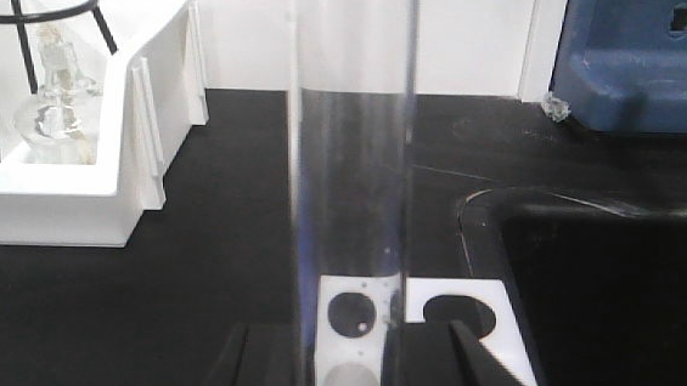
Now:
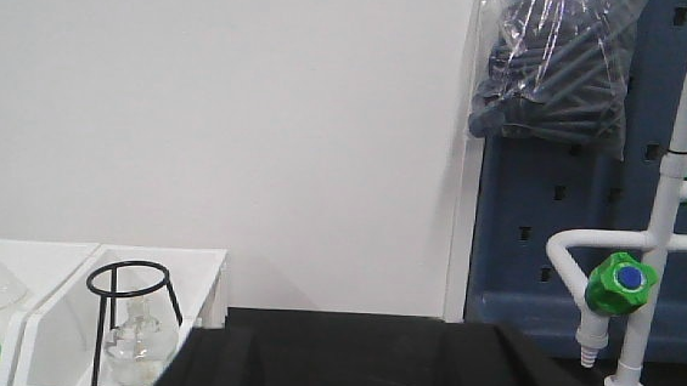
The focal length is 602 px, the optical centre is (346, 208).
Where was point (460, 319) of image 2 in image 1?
[543, 96]
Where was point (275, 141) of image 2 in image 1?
out of view
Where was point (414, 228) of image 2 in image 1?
out of view
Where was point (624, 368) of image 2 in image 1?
out of view
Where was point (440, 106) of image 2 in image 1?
out of view
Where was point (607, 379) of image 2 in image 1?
out of view
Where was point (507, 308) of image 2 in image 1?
[622, 70]
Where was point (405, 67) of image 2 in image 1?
out of view
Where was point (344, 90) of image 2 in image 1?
out of view
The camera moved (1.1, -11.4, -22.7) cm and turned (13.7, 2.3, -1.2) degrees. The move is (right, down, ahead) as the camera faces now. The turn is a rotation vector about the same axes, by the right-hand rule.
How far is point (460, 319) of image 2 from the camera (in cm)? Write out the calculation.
Match in image 1: (543, 96)
Lens distortion: small
Without the rotation = (543, 96) rotated by (-13.7, -2.3, 1.2) degrees = (515, 245)
Disparity in y = 245 − 319 = -74 px
Pixels from centre = 245 − 208 = 37 px
Depth = (focal length × move down − pixels from centre × move ahead) ÷ disparity = (602 × (-11.4) − 37 × (-22.7)) ÷ (-74) = (-6862.8 − (-839.9)) ÷ (-74) = -6022.9 ÷ (-74) = 81.4 cm
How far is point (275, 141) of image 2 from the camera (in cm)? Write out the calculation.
Match in image 1: out of view, so can't triangulate
Depth by eye ≈ 76.3 cm
